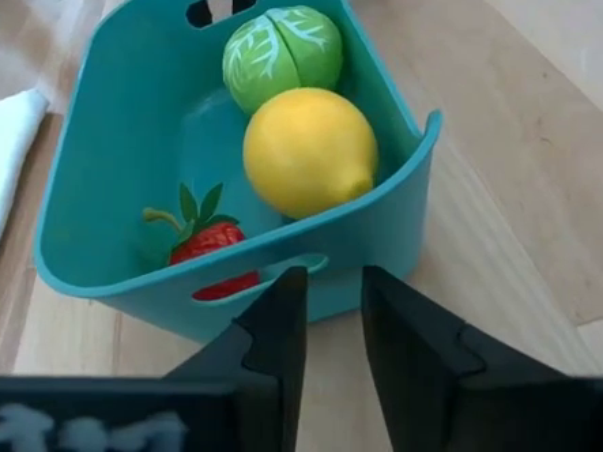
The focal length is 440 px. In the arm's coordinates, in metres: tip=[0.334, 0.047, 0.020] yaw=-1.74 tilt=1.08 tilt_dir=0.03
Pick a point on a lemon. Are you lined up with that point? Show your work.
Lemon: at (309, 151)
Spot straight below the gripper: (336, 282)
Error right in the image ≈ -0.002 m
Error up in the image ≈ 0.035 m
Image right, in the arm's axes = (cos(yaw), sin(yaw)) = (cos(-1.74), sin(-1.74)) = (-0.168, -0.986)
Image up, in the arm's axes = (-sin(yaw), cos(yaw)) = (0.986, -0.168)
Move = error right * image right + error up * image up = -0.002 * (-0.168, -0.986) + 0.035 * (0.986, -0.168) = (0.035, -0.004) m
Goal = tip + move = (0.334, 0.047) + (0.035, -0.004) = (0.369, 0.043) m
Length of the move = sqrt(0.035^2 + (-0.004)^2) = 0.035 m
Lined up (within 0.02 m)? 0.035 >= 0.02, so no
